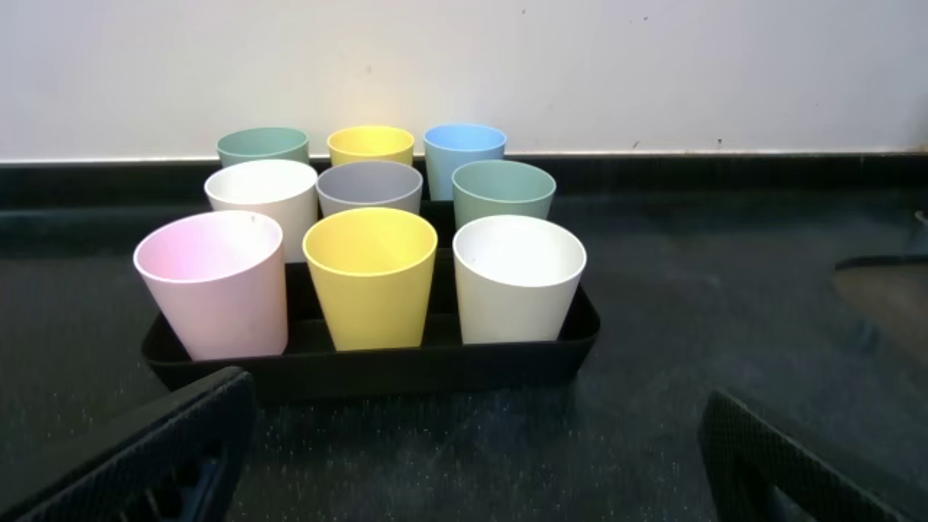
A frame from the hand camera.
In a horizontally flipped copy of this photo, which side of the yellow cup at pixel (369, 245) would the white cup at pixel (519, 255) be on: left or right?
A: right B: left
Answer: B
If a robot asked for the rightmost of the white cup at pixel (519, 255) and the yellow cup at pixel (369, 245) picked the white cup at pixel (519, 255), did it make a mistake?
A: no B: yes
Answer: A
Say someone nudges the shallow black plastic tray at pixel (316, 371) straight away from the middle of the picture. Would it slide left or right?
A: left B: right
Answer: A
